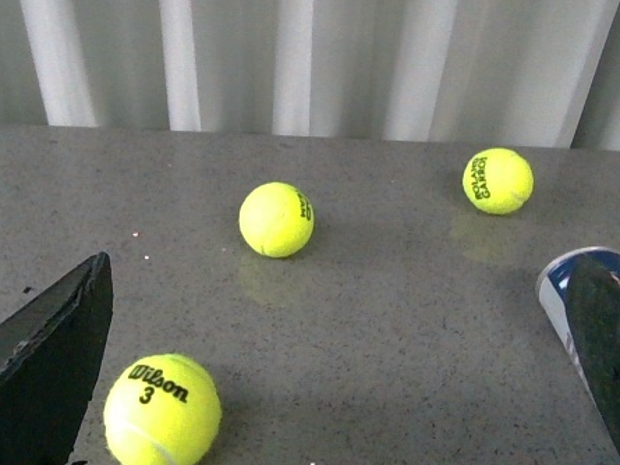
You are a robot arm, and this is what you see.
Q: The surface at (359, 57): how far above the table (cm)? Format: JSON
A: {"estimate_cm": 10.7}
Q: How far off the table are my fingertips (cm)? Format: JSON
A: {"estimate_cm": 27.3}
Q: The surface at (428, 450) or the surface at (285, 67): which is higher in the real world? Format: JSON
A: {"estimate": "surface at (285, 67)"}
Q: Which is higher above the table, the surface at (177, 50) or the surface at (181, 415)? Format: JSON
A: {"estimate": "surface at (177, 50)"}
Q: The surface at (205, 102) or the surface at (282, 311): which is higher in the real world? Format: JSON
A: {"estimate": "surface at (205, 102)"}
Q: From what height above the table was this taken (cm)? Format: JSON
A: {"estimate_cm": 34.3}
